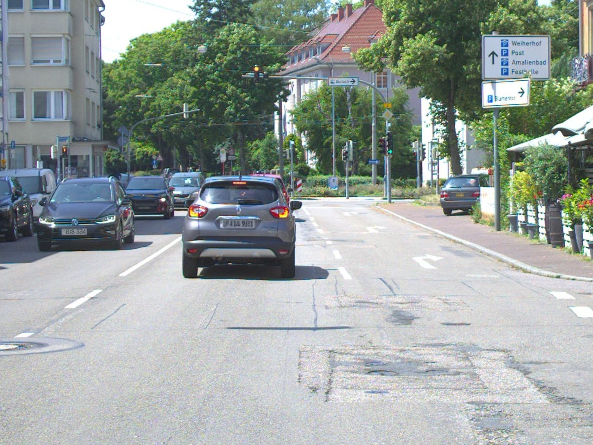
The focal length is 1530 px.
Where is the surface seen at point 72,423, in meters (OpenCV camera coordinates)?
(-1.39, 1.24, 9.58)

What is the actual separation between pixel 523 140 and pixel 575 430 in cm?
3139

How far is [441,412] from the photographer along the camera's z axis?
10.1 m

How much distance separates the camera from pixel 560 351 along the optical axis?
14.1 m

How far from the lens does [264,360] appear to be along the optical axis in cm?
1308

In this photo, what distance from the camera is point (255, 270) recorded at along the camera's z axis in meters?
24.6

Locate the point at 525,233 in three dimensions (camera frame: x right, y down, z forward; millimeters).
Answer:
(5676, 274, 37902)

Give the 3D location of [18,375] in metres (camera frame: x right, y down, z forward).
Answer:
(-2.15, 1.18, 11.97)

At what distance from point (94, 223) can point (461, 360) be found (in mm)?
20642

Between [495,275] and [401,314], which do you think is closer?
[401,314]

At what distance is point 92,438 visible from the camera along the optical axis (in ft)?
29.9

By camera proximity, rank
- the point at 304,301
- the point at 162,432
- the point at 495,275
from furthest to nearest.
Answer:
the point at 495,275 → the point at 304,301 → the point at 162,432

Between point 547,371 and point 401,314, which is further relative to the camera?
point 401,314

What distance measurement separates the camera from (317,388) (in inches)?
450

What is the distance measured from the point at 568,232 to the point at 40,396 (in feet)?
75.8

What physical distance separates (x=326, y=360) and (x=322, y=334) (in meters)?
1.99

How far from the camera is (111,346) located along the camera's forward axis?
14045mm

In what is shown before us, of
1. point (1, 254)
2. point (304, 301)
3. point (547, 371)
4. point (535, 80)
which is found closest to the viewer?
point (547, 371)

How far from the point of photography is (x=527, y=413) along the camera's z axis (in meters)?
10.2

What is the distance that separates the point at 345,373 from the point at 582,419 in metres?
2.93

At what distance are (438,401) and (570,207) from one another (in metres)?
22.6

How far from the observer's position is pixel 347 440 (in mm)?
9139

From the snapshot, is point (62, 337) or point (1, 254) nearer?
point (62, 337)
